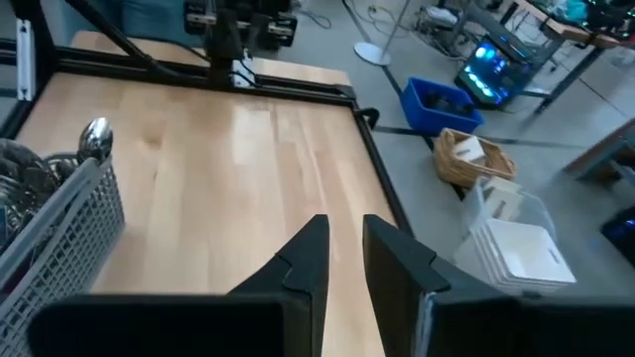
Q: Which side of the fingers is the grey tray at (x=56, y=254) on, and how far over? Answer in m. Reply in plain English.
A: Taken left-right from the claw, the grey tray at (x=56, y=254) is located 0.29m left.
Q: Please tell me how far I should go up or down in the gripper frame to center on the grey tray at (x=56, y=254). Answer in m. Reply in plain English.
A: The up/down offset of the grey tray at (x=56, y=254) from the tool axis, in the gripper frame, is 0.14m down.
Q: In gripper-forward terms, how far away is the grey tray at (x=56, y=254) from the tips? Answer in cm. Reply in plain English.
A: Moving straight along its axis, the tool tip reaches the level of the grey tray at (x=56, y=254) after 20cm.
